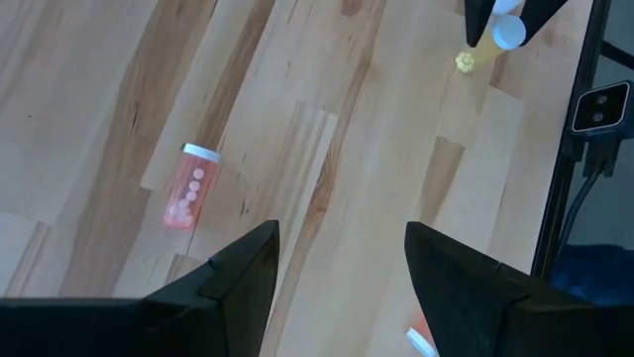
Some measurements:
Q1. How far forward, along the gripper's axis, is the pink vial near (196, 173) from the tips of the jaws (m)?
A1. 0.148 m.

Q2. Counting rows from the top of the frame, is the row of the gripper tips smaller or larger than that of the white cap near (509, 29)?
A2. Larger.

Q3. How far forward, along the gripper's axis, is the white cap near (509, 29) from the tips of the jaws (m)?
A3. 0.186 m.

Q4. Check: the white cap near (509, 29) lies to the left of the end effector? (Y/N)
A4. N.

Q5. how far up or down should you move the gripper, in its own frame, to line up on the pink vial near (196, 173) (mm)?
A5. 26 mm down.

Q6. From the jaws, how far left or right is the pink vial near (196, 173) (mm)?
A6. 110 mm left.

